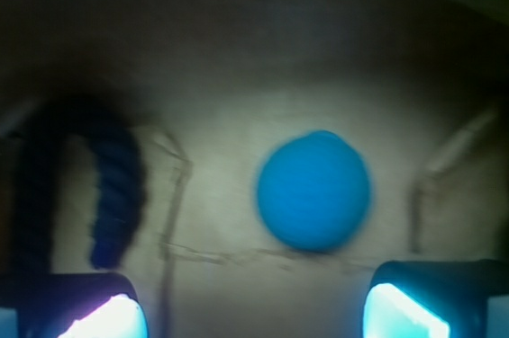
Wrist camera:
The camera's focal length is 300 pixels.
**Question:** How much jaw opening does the blue ball require? Give it in centimeters. Digits only.
**Answer:** 3.8

